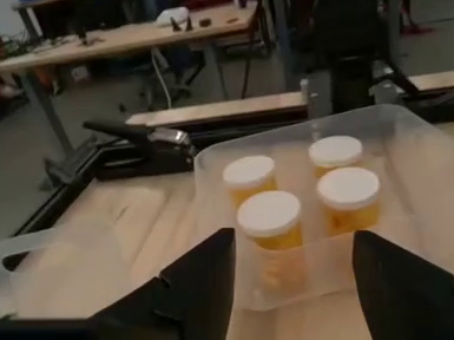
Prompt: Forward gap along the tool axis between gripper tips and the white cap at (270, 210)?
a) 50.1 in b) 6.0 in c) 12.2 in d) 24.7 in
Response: b)

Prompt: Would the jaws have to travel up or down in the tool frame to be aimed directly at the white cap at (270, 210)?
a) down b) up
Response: a)

